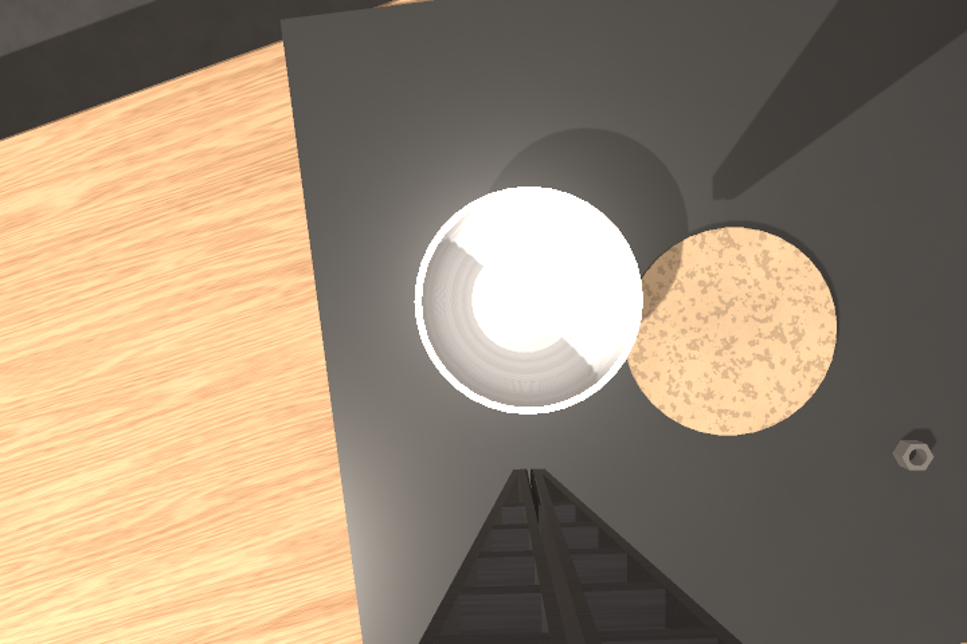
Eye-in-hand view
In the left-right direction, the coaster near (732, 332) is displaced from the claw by 10.5 centimetres to the right.
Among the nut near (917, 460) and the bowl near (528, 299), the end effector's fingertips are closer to the bowl.
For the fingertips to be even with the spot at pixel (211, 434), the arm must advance 11.7 centimetres.
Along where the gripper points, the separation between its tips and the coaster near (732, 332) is 10.5 centimetres.
